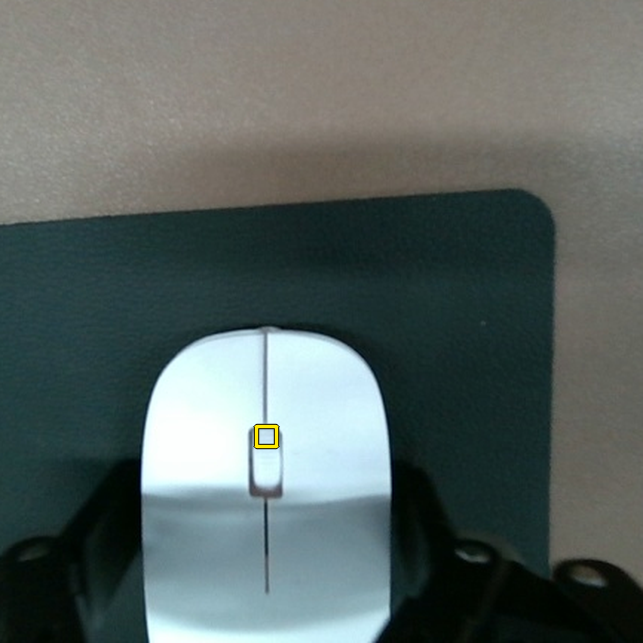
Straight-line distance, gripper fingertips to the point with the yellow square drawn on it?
4.3 centimeters from the fingertips.
